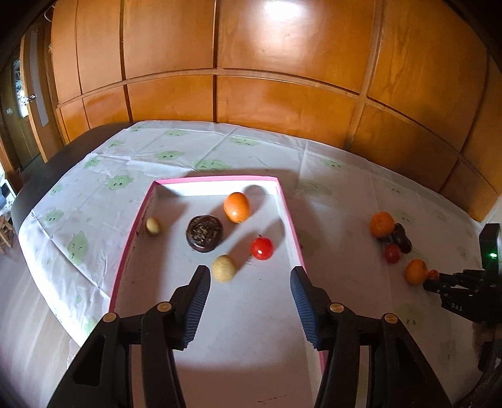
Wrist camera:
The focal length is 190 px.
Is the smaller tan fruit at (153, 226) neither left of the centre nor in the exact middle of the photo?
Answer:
no
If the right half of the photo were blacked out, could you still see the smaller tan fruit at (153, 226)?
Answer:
yes
